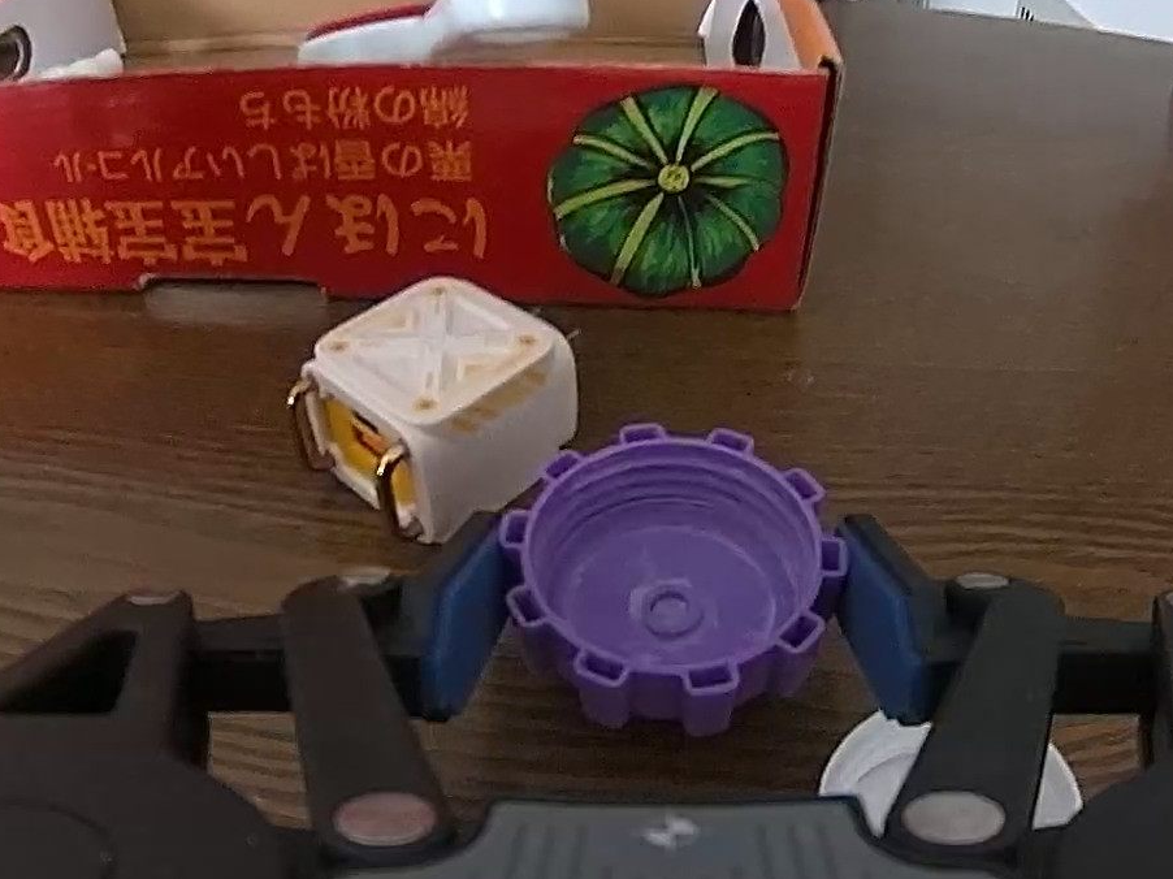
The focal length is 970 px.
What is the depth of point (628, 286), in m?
0.255
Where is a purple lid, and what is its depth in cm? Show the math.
Position in the image: (682, 574)
Endpoints: (513, 567), (836, 592)
Span in the image = √((836 - 513)² + (592 - 567)²) = 324 px
Actual span ≈ 4.3 cm
Distance = focal length · actual span / span in the image = 970 · 4.3 / 324 = 12.9 cm
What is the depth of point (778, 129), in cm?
22.8
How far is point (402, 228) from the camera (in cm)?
24.2
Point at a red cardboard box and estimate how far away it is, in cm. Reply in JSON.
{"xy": [631, 163], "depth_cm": 23.3}
